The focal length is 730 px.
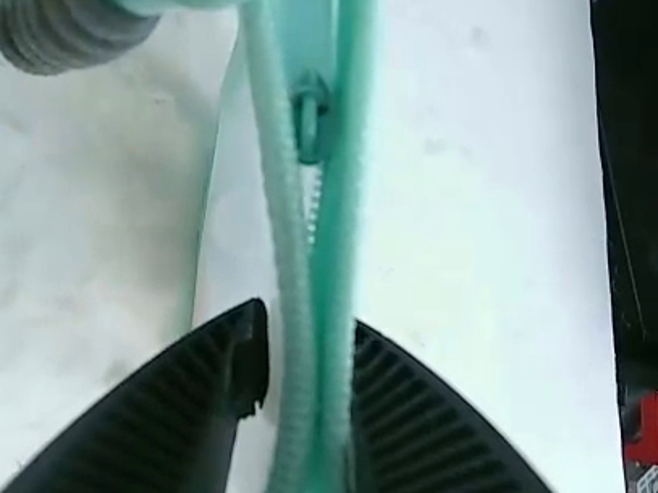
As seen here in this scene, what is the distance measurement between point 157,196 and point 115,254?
0.028m

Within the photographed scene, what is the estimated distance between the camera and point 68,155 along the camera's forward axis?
0.256 metres

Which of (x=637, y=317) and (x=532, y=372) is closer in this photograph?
(x=532, y=372)

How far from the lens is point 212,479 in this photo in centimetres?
10.4

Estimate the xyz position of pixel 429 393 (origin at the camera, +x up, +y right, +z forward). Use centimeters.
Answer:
(-2.1, 1.4, 10.6)

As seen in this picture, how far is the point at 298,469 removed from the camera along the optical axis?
10.7 centimetres

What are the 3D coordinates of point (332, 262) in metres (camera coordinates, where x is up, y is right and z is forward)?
(-0.003, 0.001, 0.117)

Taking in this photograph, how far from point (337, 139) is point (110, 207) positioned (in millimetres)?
170

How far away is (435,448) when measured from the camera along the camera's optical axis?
0.311 ft

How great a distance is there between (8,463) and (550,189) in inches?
13.56

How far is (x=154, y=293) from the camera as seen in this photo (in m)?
0.279

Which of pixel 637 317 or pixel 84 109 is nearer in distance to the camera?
pixel 84 109

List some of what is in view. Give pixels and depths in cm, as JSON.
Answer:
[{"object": "zip slider", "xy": [307, 115], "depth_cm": 11.7}]

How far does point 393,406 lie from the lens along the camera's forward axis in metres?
0.104

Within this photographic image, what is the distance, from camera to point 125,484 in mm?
89

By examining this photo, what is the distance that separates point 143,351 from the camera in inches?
10.87

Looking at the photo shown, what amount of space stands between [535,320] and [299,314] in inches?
14.28

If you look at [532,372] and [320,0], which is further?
[532,372]
